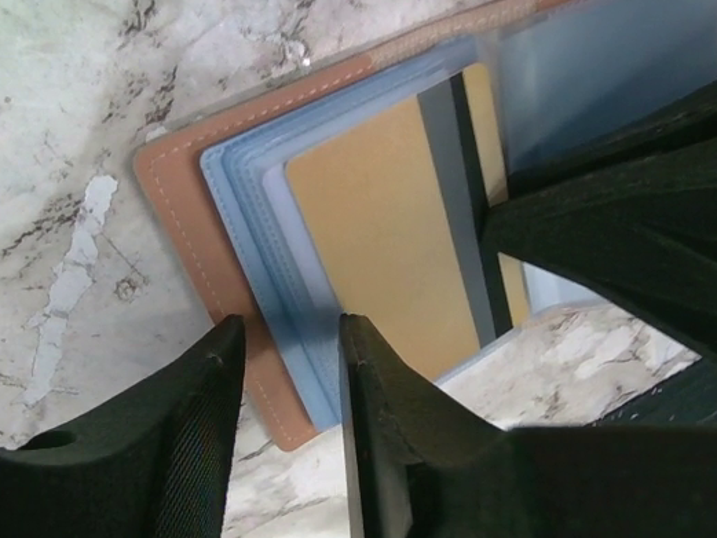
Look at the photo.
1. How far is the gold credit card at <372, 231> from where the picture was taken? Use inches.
about 5.9 inches
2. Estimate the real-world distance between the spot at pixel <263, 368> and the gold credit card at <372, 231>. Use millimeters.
about 48 millimeters
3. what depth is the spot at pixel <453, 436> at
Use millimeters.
about 75 millimeters
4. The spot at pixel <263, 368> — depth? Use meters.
about 0.163 meters
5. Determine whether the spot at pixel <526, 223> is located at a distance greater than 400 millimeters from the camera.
no
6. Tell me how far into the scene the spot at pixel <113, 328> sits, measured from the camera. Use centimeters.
about 14.5 centimeters
